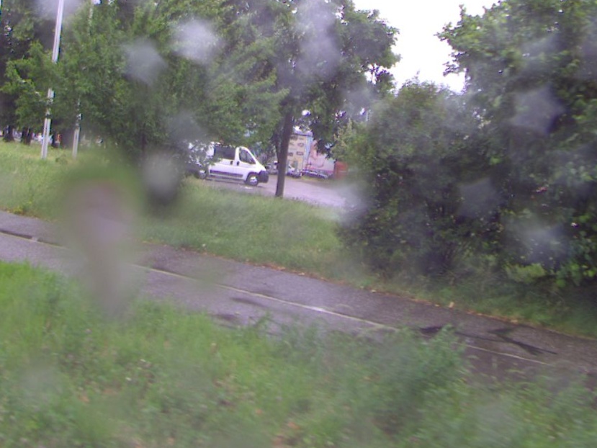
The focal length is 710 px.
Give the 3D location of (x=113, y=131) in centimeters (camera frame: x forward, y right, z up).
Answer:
(1339, -358, 171)

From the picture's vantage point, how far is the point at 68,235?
35.6 ft

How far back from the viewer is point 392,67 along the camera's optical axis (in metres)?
20.1

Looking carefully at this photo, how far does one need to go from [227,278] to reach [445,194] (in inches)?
135

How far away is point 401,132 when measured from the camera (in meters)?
10.3

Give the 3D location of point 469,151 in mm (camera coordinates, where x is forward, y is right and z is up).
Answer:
(9886, 2317, 957)

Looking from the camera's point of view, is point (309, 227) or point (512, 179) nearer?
point (512, 179)

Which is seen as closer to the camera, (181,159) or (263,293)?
(263,293)

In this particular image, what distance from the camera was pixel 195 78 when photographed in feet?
43.6

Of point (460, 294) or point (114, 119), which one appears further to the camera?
point (114, 119)

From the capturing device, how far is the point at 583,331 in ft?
28.3

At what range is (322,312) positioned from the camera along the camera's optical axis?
25.8ft

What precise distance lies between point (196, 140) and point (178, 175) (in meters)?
0.73

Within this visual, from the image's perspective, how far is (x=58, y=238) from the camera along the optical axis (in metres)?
10.5

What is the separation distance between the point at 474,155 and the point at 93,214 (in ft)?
23.3

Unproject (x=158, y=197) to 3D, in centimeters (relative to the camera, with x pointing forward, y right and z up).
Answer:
(1394, -279, 51)

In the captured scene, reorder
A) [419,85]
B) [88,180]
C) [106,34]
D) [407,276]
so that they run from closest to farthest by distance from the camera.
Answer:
[407,276] < [419,85] < [106,34] < [88,180]

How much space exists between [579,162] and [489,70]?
1648 mm

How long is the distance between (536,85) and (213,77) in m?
6.43

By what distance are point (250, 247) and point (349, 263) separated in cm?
158

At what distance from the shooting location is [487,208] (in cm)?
1054

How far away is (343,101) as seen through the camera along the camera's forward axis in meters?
20.4

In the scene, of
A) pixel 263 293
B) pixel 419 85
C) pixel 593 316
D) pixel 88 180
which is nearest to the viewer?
pixel 263 293
